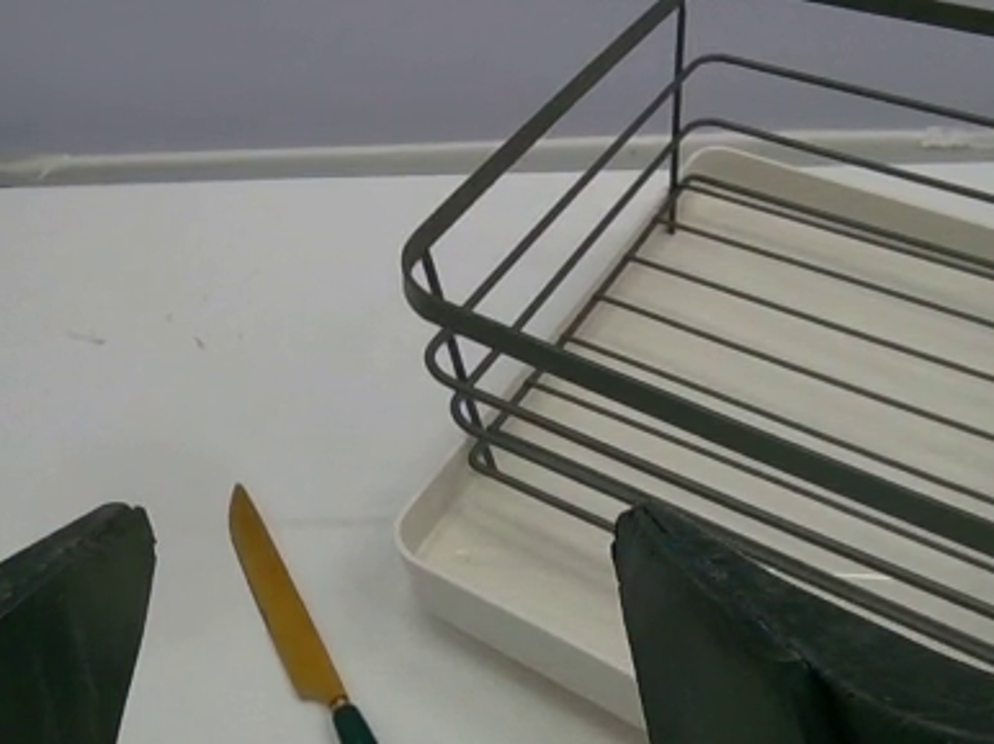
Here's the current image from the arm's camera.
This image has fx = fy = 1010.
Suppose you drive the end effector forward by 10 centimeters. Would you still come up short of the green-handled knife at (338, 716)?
no

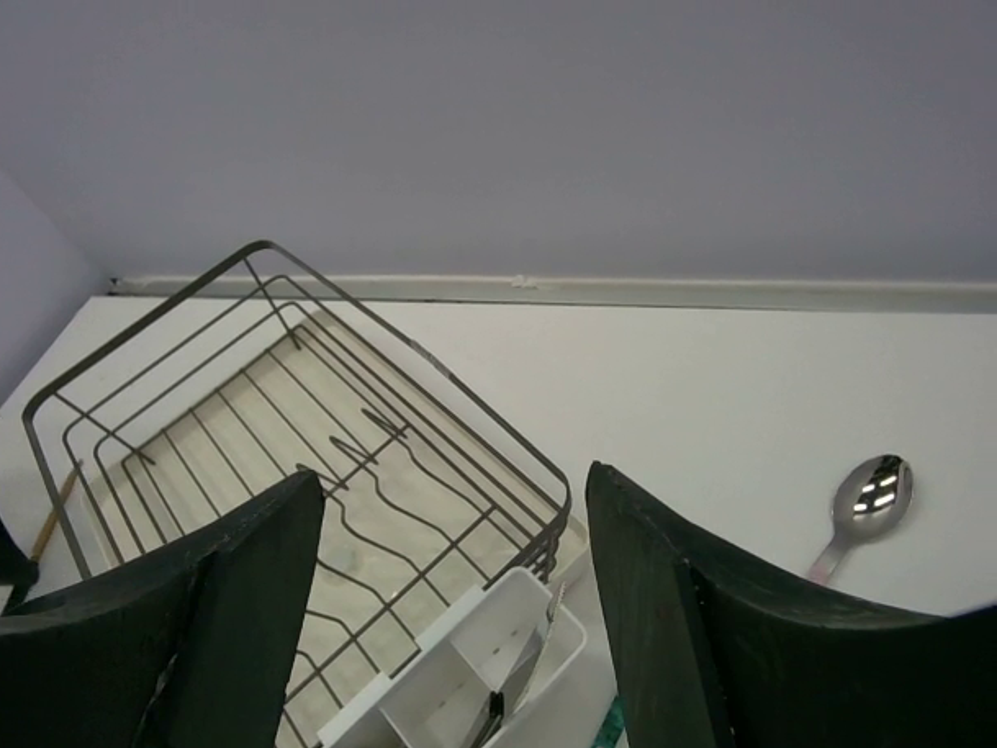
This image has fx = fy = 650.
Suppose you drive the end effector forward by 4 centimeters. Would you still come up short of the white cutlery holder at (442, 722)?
no

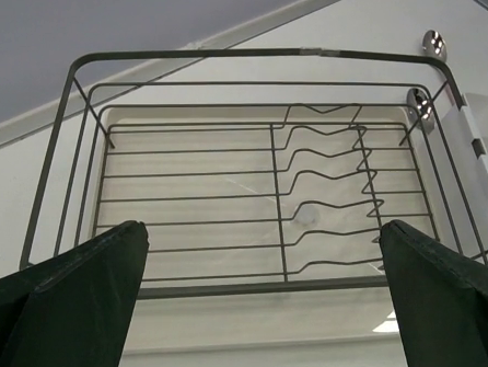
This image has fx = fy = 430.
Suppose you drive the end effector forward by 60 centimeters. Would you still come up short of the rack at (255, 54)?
no

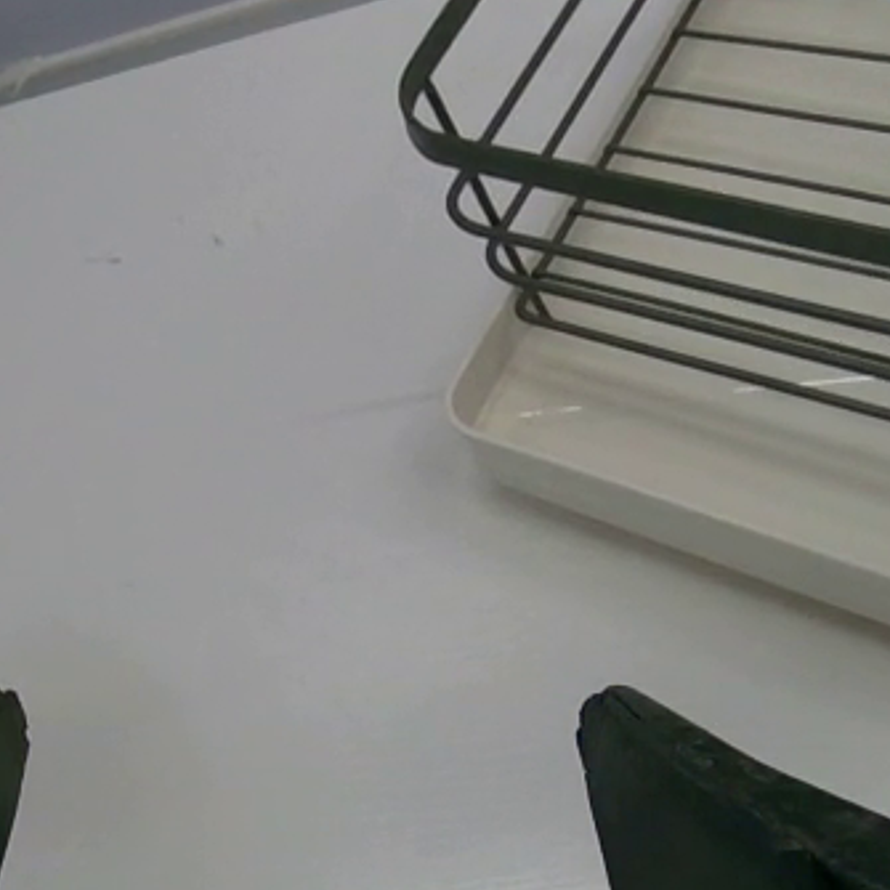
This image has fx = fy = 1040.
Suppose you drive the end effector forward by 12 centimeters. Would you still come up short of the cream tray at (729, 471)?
yes

